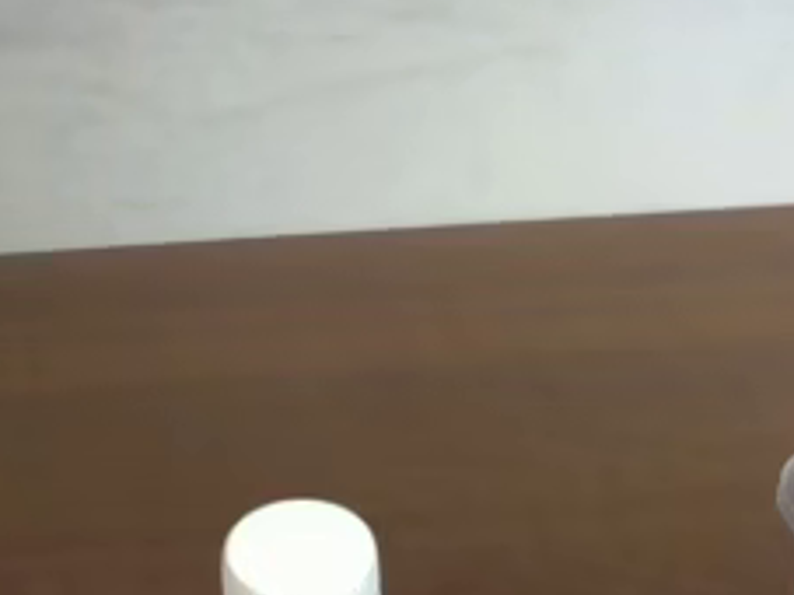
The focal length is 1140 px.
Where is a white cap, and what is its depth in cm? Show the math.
Pixel: (302, 547)
Edge pixels: (225, 588), (379, 588)
Apparent span = 379 - 225 = 154 px
Actual span: about 2.8 cm
Depth = focal length * actual span / apparent span = 1140 * 2.8 / 154 = 20.7 cm
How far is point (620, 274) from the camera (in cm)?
57.0
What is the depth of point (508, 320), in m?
0.53
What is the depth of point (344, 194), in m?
0.63
